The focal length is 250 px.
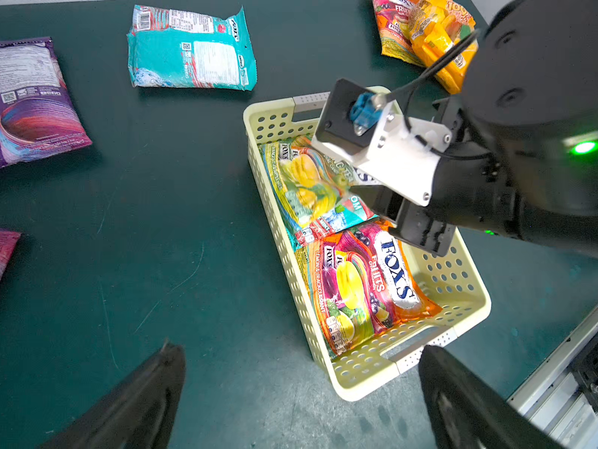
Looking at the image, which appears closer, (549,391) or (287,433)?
(287,433)

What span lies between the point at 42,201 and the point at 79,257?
0.073 metres

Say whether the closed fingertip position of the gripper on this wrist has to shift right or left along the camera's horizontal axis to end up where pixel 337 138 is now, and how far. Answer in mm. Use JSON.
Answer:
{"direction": "right", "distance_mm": 27}

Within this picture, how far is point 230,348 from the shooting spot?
285 millimetres

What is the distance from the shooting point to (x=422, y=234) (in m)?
0.209

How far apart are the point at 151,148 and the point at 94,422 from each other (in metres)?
0.322

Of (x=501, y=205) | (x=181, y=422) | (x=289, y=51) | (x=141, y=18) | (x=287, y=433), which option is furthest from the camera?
(x=289, y=51)

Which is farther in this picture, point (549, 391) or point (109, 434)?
point (549, 391)

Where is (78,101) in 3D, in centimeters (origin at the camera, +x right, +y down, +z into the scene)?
(-27.7, -14.5, 31.5)

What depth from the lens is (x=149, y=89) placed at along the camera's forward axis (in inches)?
13.47

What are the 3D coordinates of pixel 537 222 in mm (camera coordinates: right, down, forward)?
(132, -1, 137)

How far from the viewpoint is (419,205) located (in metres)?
0.202

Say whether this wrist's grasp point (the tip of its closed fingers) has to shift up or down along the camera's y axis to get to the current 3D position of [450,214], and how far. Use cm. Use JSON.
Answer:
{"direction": "up", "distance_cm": 5.5}

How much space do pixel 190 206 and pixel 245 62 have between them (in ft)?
0.715

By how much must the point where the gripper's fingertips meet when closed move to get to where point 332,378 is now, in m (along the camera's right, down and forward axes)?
(0.028, 0.077, 0.124)

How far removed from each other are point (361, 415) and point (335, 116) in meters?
0.312

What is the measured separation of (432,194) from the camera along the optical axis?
0.185m

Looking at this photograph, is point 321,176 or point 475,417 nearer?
point 475,417

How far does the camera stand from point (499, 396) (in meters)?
0.067

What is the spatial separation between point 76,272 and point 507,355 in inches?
22.25

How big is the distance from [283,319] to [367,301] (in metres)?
0.103

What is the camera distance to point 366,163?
0.181 meters

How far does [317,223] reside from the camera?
31.7 centimetres

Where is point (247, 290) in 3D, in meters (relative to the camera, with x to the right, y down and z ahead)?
(-0.062, 0.073, 0.305)

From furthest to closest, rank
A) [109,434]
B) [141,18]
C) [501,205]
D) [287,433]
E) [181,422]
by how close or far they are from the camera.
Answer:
[141,18] → [287,433] → [181,422] → [501,205] → [109,434]

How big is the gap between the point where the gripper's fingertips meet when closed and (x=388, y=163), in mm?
138

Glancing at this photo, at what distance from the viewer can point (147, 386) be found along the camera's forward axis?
0.078 meters
